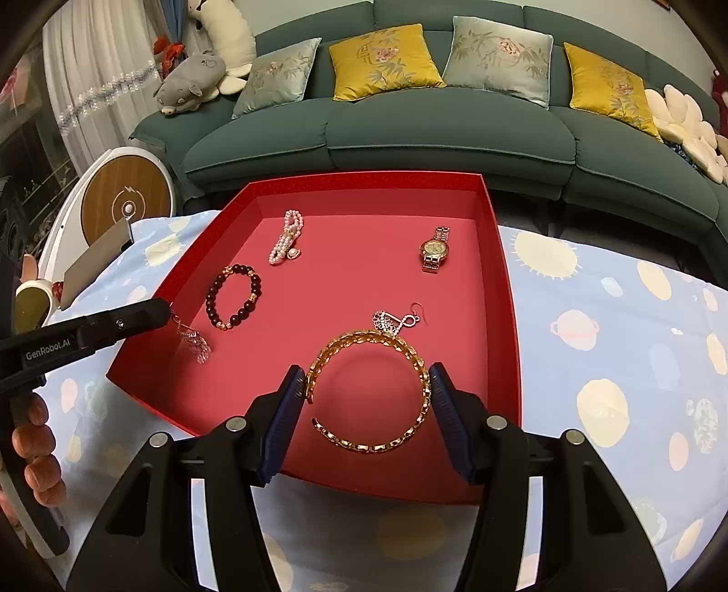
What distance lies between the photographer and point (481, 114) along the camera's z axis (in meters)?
0.583

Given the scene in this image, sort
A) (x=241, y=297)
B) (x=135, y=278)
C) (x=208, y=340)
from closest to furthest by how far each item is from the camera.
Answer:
(x=208, y=340) < (x=241, y=297) < (x=135, y=278)

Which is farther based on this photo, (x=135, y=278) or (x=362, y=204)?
(x=135, y=278)

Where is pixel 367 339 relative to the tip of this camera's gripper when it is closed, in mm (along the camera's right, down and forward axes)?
(1, -15, 7)

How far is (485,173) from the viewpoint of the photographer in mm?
641

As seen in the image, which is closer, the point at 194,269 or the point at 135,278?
the point at 194,269

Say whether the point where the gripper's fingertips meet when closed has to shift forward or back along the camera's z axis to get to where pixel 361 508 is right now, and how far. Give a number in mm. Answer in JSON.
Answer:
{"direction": "back", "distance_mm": 18}

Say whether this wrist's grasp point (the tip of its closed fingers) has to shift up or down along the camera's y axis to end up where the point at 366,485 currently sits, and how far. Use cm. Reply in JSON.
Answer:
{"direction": "down", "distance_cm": 6.1}

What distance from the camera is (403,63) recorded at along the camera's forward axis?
2.506 ft

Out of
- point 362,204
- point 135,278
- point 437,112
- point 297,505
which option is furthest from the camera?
point 437,112

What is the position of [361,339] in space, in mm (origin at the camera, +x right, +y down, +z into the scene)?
(-1, 21, 136)

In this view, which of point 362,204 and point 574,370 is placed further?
point 362,204

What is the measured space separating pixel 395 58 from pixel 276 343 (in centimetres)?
109.9

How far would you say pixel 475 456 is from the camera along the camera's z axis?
6.4cm

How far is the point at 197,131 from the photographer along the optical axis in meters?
0.935

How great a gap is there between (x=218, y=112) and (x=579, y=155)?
57.13 inches

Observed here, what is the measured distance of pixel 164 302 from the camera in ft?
0.484

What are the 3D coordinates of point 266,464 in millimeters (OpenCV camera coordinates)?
(-27, 47, 64)

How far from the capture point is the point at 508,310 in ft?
0.417

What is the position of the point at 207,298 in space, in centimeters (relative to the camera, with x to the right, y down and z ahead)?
(-13.9, 0.3, 22.1)

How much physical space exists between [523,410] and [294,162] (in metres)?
0.866

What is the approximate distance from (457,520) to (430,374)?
80 mm

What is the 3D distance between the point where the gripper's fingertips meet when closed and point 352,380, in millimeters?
37

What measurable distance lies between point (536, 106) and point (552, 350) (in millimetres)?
879

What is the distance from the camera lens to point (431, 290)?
0.657 ft

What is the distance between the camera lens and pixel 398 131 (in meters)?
0.636

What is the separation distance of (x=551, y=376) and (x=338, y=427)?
0.431ft
